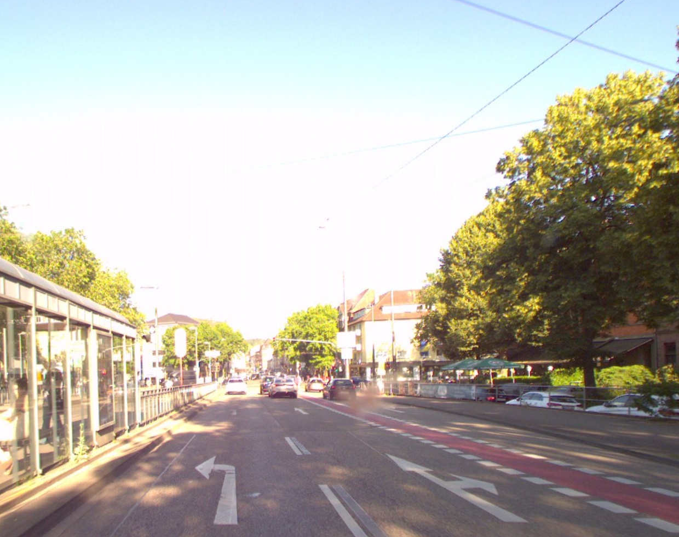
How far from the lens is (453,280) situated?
5878 centimetres

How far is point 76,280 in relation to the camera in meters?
60.0

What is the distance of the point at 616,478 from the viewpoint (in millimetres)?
8275

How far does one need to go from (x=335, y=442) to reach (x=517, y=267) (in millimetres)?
21348

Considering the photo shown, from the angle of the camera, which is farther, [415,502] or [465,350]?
[465,350]

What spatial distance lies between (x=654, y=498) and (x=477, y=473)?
2.20 metres

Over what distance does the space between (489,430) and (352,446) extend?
5.30 meters

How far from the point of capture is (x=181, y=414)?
63.9 feet

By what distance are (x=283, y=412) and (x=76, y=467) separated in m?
16.3

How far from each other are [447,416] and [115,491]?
627 inches

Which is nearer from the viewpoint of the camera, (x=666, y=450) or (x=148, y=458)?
(x=148, y=458)

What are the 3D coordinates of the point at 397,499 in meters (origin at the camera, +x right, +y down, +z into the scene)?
(0.71, 2.79, 6.41)

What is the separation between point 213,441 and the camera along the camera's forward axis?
12.0m

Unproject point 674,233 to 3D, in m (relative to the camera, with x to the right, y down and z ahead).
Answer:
(12.53, -1.00, 24.10)

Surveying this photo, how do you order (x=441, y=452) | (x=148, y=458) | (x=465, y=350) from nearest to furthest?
1. (x=148, y=458)
2. (x=441, y=452)
3. (x=465, y=350)

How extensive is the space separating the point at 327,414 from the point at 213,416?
183 inches

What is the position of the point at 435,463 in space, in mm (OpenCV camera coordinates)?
(1602, 3301, 9152)

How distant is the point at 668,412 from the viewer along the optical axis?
15.7m

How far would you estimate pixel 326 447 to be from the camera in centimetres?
1104

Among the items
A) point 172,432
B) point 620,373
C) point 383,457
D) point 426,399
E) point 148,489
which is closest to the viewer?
point 148,489

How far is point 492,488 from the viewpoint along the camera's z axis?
23.8 feet

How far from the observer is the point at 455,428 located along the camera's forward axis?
609 inches
